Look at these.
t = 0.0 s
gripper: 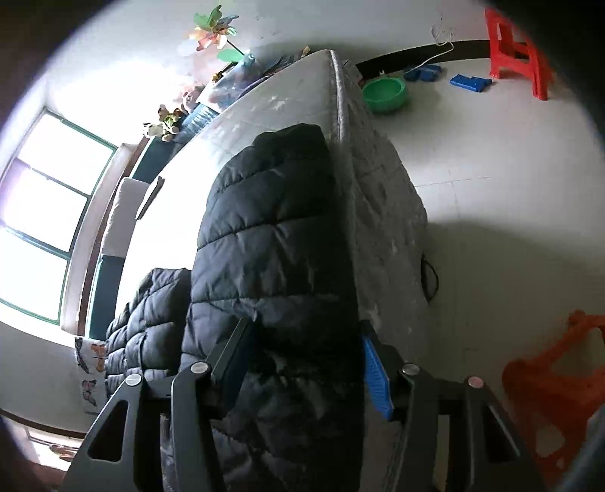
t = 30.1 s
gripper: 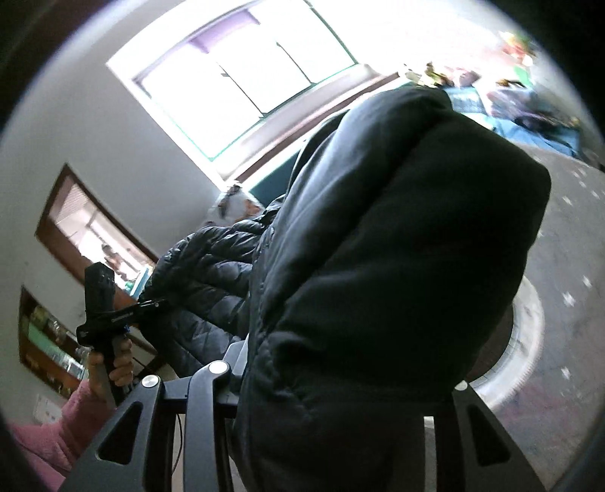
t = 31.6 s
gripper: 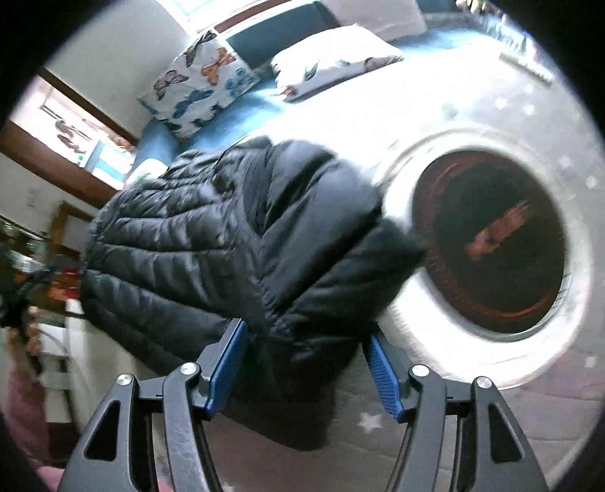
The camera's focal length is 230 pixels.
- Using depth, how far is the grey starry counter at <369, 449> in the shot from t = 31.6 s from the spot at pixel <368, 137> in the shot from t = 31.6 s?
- About 38.6 cm.
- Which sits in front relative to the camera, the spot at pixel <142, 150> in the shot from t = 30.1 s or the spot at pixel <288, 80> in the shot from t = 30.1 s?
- The spot at pixel <142, 150> in the shot from t = 30.1 s.
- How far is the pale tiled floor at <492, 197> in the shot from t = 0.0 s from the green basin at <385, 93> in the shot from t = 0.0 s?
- About 86.1 cm.
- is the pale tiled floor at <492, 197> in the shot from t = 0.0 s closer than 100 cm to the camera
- Yes.
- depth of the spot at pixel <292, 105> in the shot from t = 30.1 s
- About 216.6 cm.
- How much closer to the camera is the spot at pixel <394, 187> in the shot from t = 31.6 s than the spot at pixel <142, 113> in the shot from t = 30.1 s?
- 111.9 cm.
